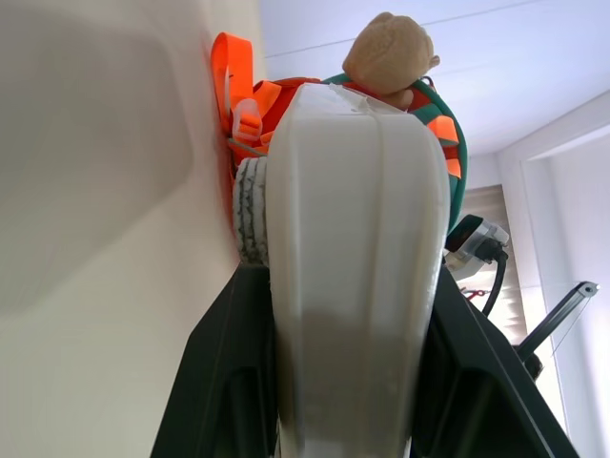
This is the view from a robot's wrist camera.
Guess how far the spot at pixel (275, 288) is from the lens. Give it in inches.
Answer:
2.4 in
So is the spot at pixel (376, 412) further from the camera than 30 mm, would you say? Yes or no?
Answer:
Yes
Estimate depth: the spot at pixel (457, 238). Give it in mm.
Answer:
295 mm
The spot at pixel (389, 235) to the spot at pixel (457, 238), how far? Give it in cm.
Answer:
25.9 cm
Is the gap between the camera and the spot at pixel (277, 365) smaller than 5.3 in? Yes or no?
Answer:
Yes
